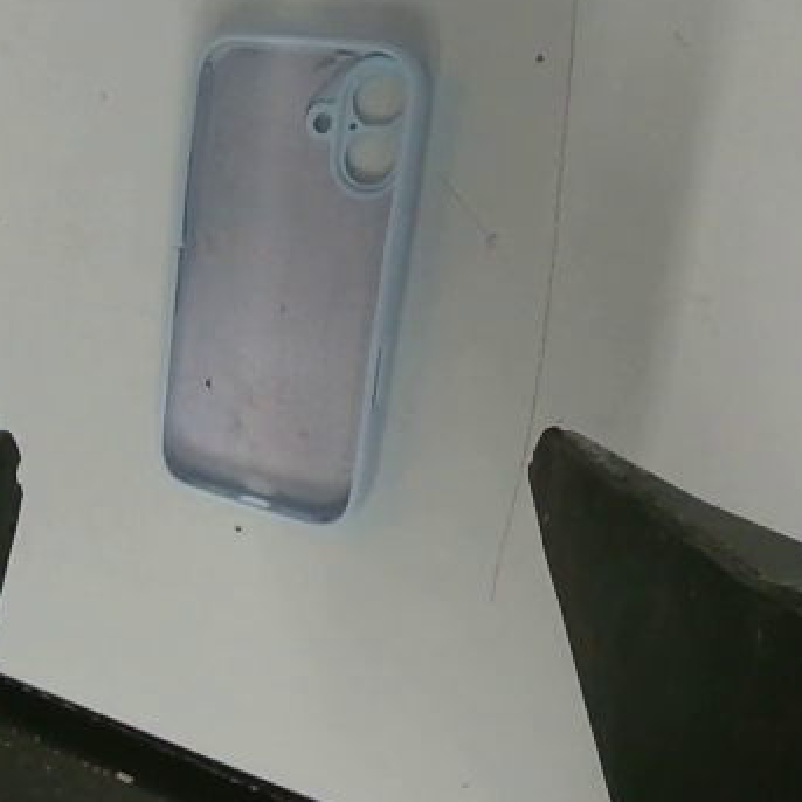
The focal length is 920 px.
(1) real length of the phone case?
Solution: 15.2 centimeters or so.
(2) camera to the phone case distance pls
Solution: About 28.4 centimeters from the camera.
